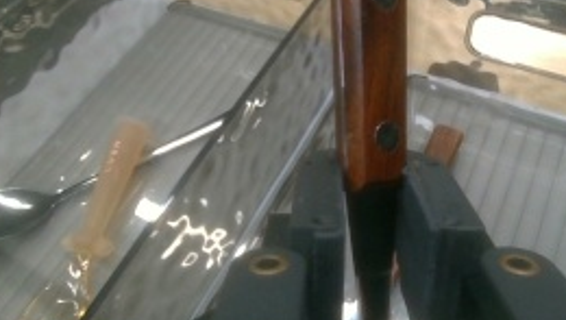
Question: Which one is closer up, point x=323, y=273 or point x=72, y=142?
Answer: Point x=323, y=273

Question: Distance, point x=244, y=290 to point x=277, y=262? (Unit: centimeters)
Answer: Approximately 0.7cm

Question: Of point x=90, y=181 and point x=146, y=271, which is a longer way from the camera?
Answer: Point x=90, y=181

Question: depth from camera for point x=79, y=9
(Unit: centimeters)
Answer: Approximately 30.0cm

Question: Measure point x=323, y=273 to point x=90, y=181, straight line. (Unit: centimeters)
Answer: Approximately 24.7cm

Question: How far does the camera sit from point x=244, y=290? (Unit: centimeters)
Answer: Approximately 6.3cm

Question: How far is point x=79, y=9 away from point x=72, y=142? (Unit: centimeters)
Answer: Approximately 8.1cm

Question: Determine whether point x=277, y=262 is located at a distance greater than 13cm from the camera.
Answer: No

